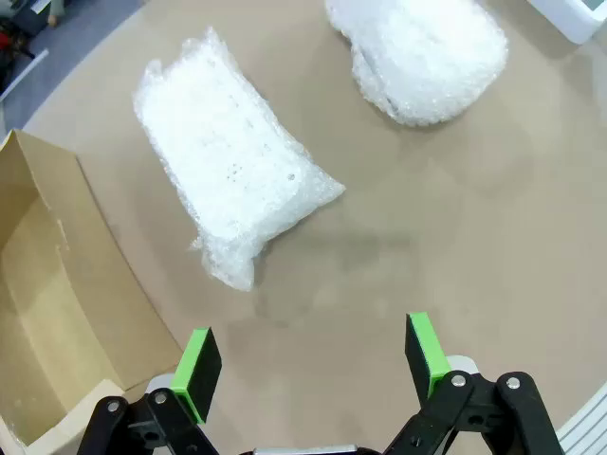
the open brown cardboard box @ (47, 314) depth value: 11 in.
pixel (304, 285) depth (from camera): 10 in.
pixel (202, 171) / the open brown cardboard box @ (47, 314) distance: 10 in.
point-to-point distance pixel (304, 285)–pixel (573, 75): 12 in.
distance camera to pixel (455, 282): 9 in.
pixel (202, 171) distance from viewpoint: 8 in.
